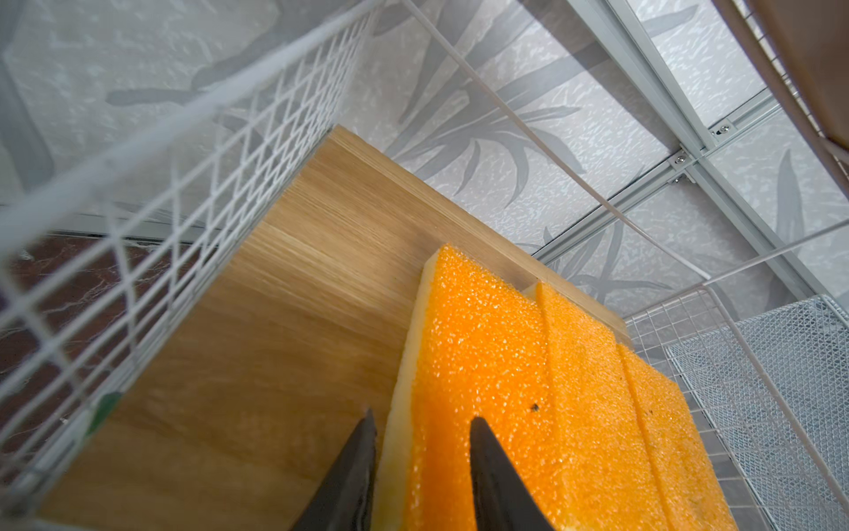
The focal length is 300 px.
Poking the thick yellow sponge at (691, 493) so it moves away from the image's vertical centre line: left or right side?
a. left
b. right
Answer: a.
If x runs from the photo's left edge rightward, is the orange-faced pale foam sponge at (511, 358)'s x minus the thick yellow sponge at (691, 493)'s x positive?
a. no
b. yes
Answer: a.
